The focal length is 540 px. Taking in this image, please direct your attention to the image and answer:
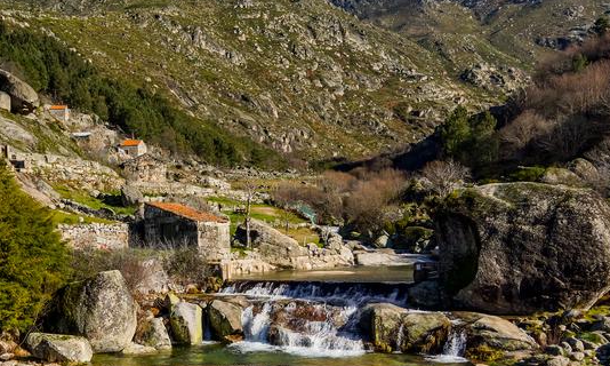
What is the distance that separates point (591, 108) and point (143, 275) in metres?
60.1

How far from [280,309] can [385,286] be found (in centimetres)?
631

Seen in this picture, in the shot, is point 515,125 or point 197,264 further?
point 515,125

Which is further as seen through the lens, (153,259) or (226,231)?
(226,231)

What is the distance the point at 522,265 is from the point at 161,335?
16.1 m

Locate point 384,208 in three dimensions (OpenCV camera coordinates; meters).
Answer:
(9.60, 3.48, 71.94)

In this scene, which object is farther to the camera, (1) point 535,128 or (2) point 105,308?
(1) point 535,128

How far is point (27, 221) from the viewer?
2161cm

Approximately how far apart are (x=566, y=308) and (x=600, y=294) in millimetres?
1404

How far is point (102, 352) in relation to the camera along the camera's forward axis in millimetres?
21527

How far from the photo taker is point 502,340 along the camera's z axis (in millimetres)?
22103

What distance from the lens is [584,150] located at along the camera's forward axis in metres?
67.6

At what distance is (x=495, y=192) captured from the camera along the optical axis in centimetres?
2652

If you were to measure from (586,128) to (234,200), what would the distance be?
4172 cm

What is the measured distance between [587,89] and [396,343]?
60.4 metres

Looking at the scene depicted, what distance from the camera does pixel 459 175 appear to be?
258 ft

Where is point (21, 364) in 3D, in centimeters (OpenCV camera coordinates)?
(-1039, 665, 1792)

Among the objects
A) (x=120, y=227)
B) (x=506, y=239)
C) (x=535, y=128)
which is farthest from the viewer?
(x=535, y=128)

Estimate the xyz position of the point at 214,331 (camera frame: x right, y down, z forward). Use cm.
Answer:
(-451, 735, 2599)

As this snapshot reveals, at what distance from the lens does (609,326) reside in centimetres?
2205

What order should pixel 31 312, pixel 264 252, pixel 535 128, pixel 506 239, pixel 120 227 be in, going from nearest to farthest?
1. pixel 31 312
2. pixel 506 239
3. pixel 120 227
4. pixel 264 252
5. pixel 535 128

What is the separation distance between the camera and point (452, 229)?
27.5 m

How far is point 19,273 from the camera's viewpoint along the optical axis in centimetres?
2010
